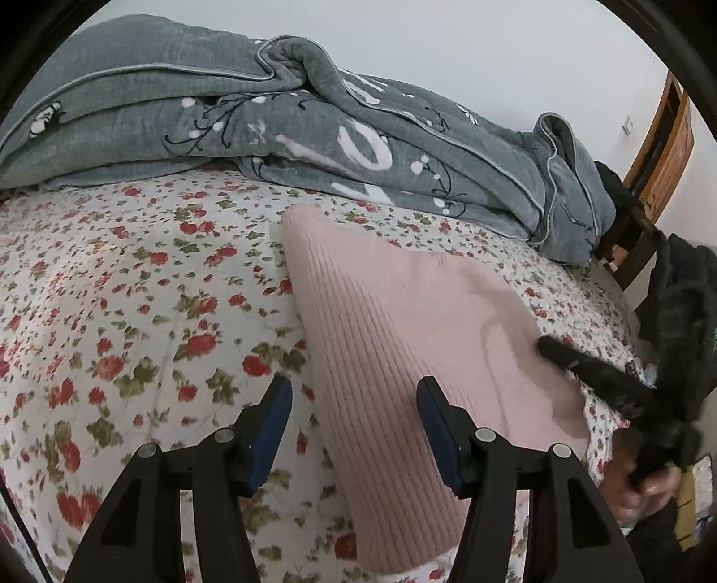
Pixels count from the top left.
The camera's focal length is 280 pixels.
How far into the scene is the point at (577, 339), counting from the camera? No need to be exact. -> 336 mm.
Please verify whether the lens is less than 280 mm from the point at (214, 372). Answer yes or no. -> Yes.
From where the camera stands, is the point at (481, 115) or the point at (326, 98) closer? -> The point at (326, 98).
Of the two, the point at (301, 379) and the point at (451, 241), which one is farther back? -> The point at (451, 241).
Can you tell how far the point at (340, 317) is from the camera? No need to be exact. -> 160 mm.
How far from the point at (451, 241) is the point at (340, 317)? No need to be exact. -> 318 mm.
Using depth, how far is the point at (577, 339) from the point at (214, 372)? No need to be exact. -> 486 mm.
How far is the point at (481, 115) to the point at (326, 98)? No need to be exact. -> 575 mm.
